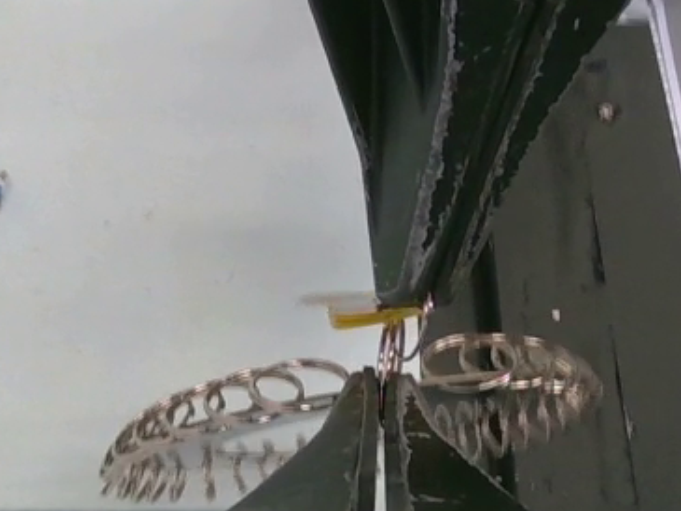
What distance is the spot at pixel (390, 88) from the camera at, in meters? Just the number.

0.130

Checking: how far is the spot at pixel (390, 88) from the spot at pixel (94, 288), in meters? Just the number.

0.270

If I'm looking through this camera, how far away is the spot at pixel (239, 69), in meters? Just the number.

0.420

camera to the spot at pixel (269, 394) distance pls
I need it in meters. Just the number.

0.351

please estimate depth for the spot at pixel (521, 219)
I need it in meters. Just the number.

0.398

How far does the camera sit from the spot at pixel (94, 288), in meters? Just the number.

0.363

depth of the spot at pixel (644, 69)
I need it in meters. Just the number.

0.444

